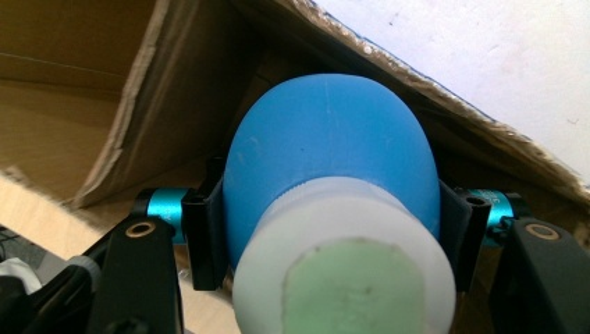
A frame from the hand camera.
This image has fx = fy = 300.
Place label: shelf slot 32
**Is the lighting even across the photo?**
No, some areas are in shadow

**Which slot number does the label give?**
Slot 32

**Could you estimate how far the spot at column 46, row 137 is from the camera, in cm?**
Roughly 13.4 centimetres

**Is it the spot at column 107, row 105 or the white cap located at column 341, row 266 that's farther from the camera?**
The spot at column 107, row 105

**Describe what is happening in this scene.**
A gripper with black fingers and teal parts is holding a blue bottle with a white cap that has a pale green patch on its top. Behind it are brown cardboard walls, with a pale surface at the upper right.

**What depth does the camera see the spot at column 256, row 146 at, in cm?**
Roughly 8.5 centimetres

